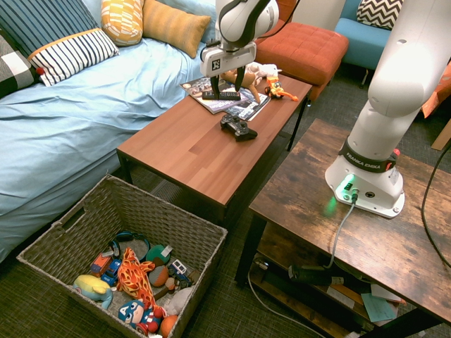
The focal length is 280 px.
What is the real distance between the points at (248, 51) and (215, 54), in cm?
13.2
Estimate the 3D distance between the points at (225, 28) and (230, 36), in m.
0.021
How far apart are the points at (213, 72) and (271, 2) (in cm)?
24.7
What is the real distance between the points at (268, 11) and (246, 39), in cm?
10.7
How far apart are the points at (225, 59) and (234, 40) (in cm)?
17.7
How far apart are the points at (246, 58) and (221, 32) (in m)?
0.231
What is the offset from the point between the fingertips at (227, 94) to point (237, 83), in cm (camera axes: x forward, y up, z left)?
-0.3, 3.6, -3.2
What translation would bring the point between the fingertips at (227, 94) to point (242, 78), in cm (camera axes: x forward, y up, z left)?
-1.9, 4.8, -4.9
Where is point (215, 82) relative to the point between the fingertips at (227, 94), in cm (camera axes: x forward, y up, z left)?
-7.6, 1.6, 4.2
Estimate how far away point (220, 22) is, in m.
0.678
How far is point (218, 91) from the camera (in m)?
0.925
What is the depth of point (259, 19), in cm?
68.3
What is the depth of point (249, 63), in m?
0.925
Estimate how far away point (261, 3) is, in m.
0.609
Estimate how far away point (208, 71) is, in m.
0.842
